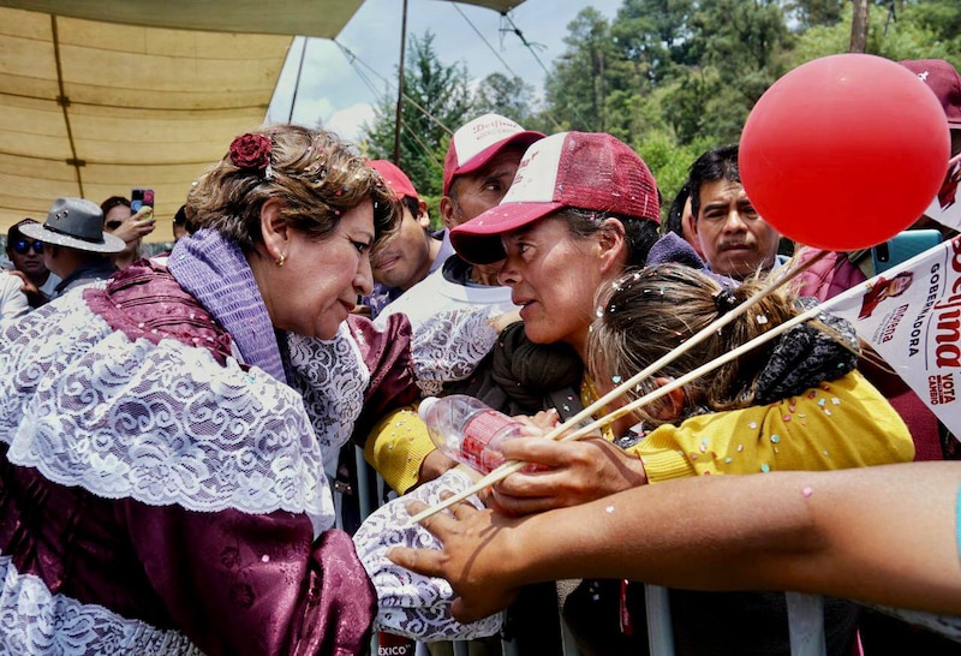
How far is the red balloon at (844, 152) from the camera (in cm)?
116.2
